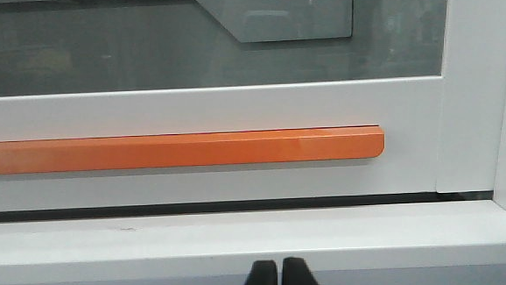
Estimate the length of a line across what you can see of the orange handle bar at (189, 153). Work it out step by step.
Real size ≈ 2.9 cm
Endpoints: (189, 133), (190, 166)
Size in pixels = √((190 - 189)² + (166 - 133)²) = 33 px
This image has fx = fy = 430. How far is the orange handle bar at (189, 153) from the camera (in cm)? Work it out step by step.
Distance = focal length × real size / size in pixels = 430 × 2.9 / 33 = 37.8 cm
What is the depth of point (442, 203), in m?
0.426
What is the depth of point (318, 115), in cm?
39.2
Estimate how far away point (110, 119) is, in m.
0.387
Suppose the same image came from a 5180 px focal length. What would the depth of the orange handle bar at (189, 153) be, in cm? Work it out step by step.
Distance = focal length × real size / size in pixels = 5180 × 2.9 / 33 = 455.2 cm
